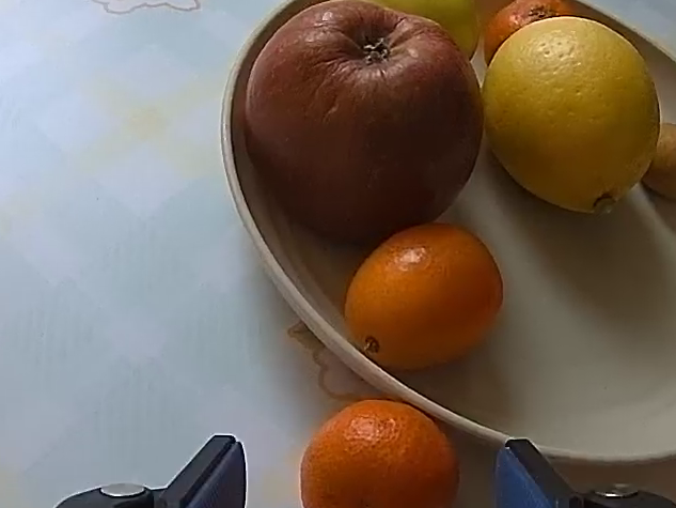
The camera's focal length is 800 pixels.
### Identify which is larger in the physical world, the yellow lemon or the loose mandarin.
the yellow lemon

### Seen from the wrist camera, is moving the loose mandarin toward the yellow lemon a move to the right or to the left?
right

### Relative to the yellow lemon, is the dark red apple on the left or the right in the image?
left

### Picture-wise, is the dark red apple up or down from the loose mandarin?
up

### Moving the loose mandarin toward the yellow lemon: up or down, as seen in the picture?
up

